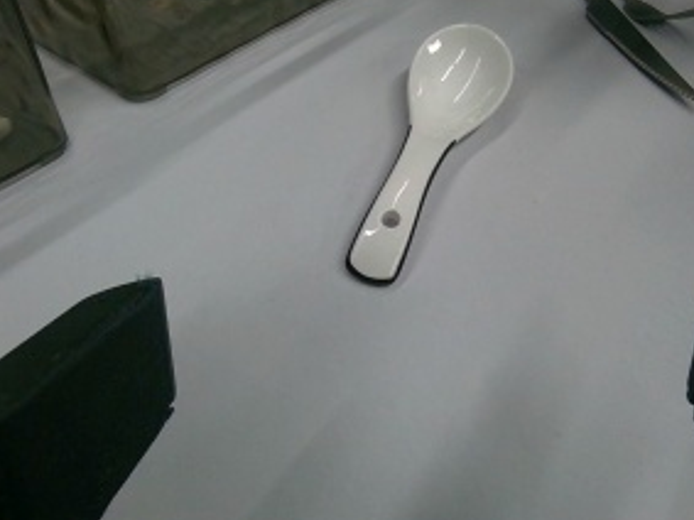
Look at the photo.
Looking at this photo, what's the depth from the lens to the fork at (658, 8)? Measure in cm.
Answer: That's 31.2 cm.
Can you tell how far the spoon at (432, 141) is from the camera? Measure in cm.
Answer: That's 19.5 cm.
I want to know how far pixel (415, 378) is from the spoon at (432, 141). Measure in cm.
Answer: That's roughly 9.0 cm.
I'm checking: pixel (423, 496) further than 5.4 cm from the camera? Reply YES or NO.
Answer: YES
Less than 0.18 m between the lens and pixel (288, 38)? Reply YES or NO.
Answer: NO
